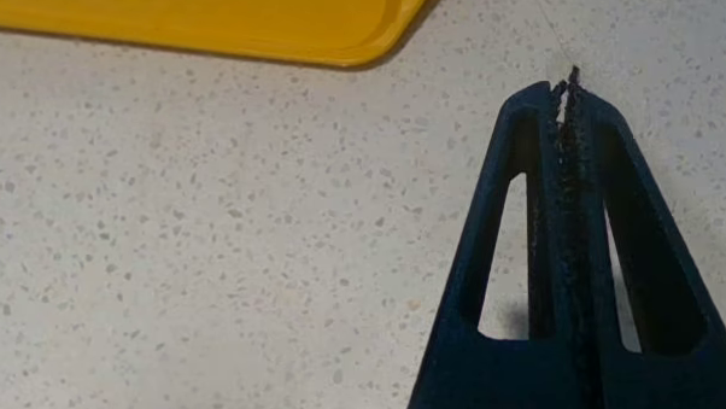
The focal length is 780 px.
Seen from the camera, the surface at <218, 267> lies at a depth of 13.8 inches.
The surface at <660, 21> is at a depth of 14.1 inches.
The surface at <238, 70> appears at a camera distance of 14.6 inches.
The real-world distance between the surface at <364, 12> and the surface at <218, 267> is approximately 5.3 inches.
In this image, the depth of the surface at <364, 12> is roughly 14.7 inches.
